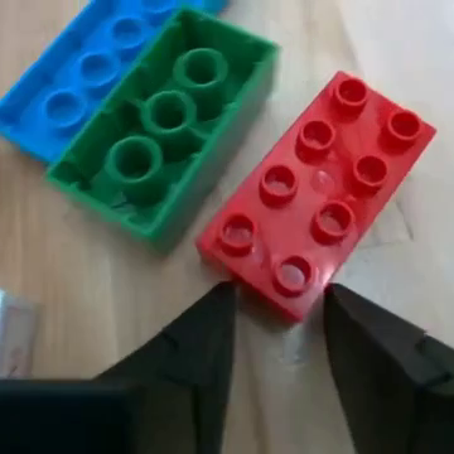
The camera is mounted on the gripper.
**Question:** Quick check: width of the red studded plastic block at 285,231? Measure in centimetres.
**Answer:** 3.0 centimeters

**Question:** What does the green block at 143,163 measure across? Measure in centimetres.
**Answer:** 3.5 centimeters

**Question:** Not the pixel distance, the real one: how far is the red studded plastic block at 285,231 from the green block at 143,163? Measure in centimetres.
**Answer:** 4.1 centimeters

